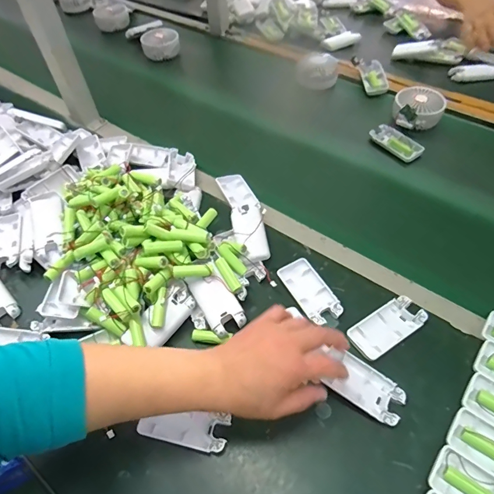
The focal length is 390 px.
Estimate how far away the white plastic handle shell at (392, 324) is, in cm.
46.9
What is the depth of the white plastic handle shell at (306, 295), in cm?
50.6
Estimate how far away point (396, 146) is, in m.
0.68
